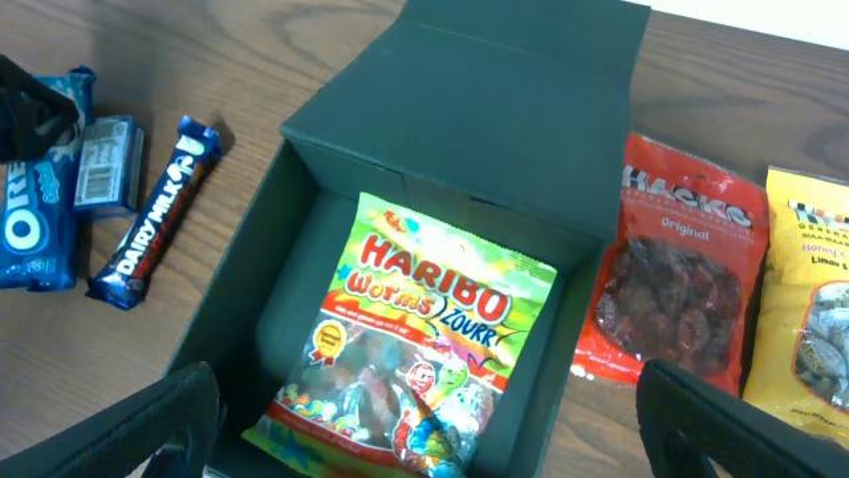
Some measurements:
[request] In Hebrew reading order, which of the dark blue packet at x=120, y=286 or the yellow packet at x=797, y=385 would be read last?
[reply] the dark blue packet
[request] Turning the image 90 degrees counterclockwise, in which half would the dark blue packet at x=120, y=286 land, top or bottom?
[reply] bottom
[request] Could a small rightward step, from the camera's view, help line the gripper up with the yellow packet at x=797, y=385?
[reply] yes
